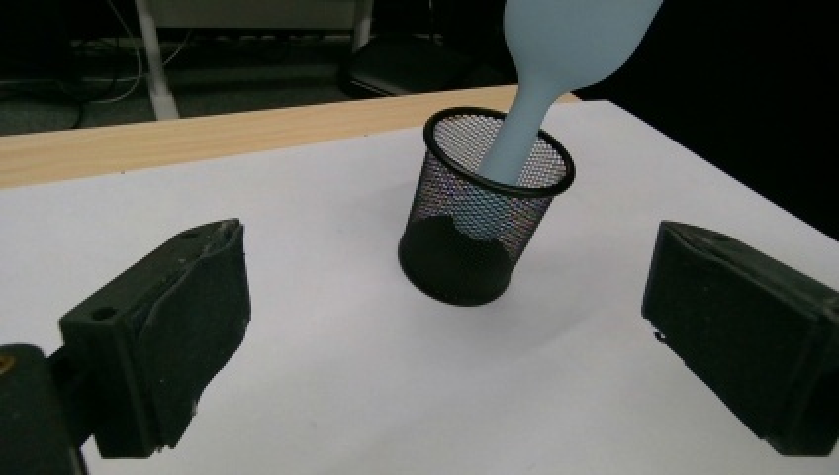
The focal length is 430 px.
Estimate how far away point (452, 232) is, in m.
0.250
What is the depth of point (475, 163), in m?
0.296
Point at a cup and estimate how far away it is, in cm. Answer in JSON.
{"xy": [475, 214], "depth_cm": 23.3}
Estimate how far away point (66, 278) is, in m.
0.237
